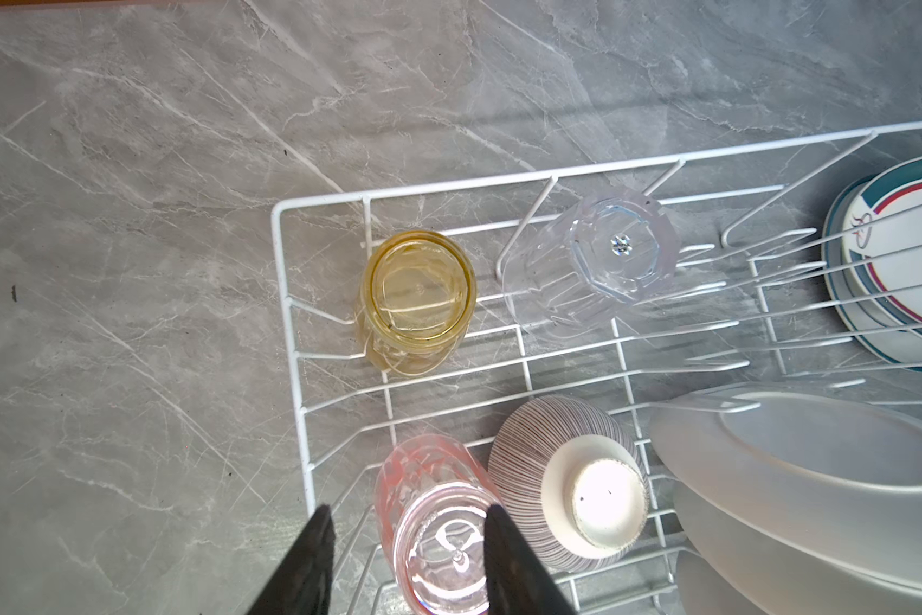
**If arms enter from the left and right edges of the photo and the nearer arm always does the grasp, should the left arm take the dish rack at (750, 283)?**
no

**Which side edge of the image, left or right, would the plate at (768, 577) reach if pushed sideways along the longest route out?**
left

